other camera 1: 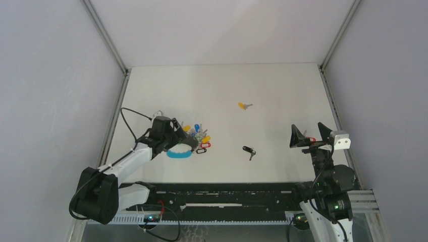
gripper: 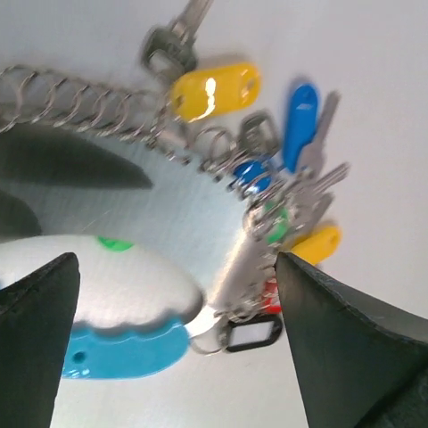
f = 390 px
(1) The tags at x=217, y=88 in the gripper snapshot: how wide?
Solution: I'd put it at 21 millimetres.
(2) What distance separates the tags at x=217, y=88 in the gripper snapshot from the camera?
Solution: 175 millimetres from the camera.
